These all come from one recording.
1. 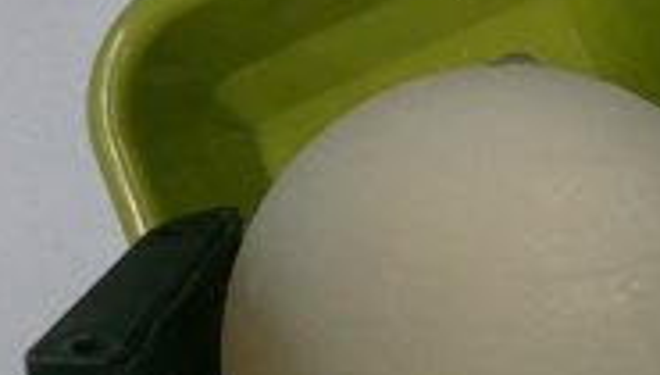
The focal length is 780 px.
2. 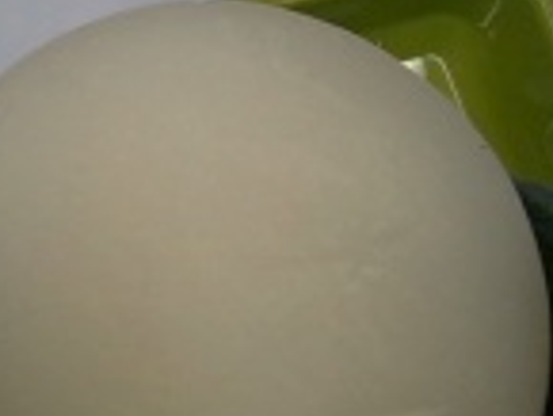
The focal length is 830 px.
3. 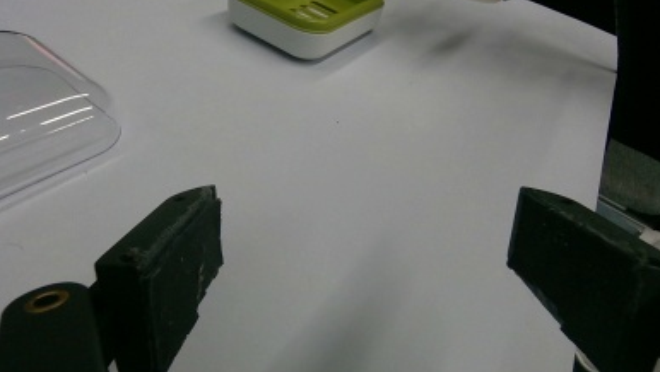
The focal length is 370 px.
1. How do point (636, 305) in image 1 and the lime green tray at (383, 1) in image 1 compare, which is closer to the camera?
point (636, 305) in image 1
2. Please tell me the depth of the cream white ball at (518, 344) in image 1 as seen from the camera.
about 0.069 meters
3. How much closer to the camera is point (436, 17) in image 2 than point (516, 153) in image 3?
0.077 meters
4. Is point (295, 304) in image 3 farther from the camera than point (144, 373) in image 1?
yes
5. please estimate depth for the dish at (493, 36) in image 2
about 0.202 meters
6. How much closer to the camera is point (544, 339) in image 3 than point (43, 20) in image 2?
0.034 meters
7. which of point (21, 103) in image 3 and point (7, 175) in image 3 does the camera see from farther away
point (21, 103) in image 3
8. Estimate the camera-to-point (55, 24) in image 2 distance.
about 0.212 meters
